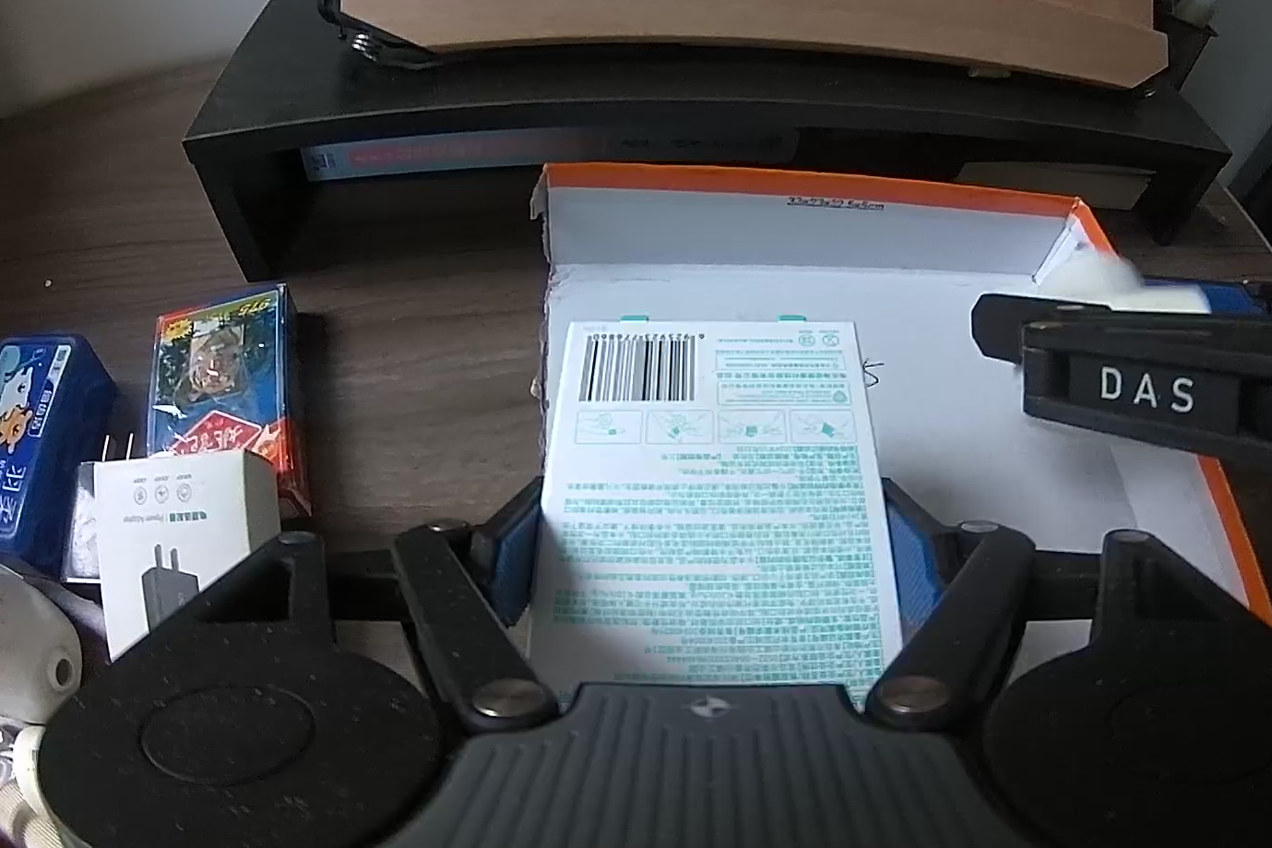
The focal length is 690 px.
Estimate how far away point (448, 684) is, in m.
0.063
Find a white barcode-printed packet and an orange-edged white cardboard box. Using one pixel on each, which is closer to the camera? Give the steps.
White barcode-printed packet: pixel (719, 497), depth ≈ 12.8 cm
Orange-edged white cardboard box: pixel (902, 279), depth ≈ 28.5 cm
Compare the depths: 12.8 < 28.5
Answer: white barcode-printed packet
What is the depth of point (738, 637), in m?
0.111
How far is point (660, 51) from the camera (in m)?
0.236
